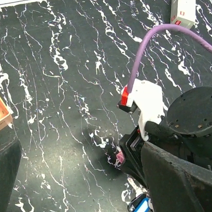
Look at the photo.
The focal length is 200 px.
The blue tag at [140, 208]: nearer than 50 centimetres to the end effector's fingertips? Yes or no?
yes
